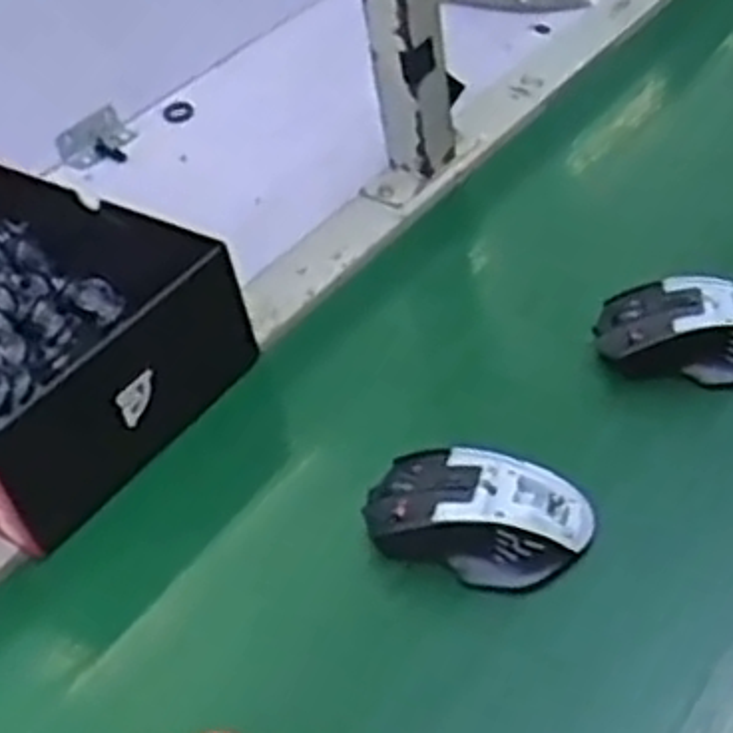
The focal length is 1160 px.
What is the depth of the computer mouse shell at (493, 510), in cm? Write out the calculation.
Edges: (376, 483), (586, 553)
Actual span ~ 11.5 cm
Span in the image = sqrt((586 - 376)**2 + (553 - 483)**2) = 221 px
Distance = focal length * actual span / span in the image = 1160 * 11.5 / 221 = 60.4 cm
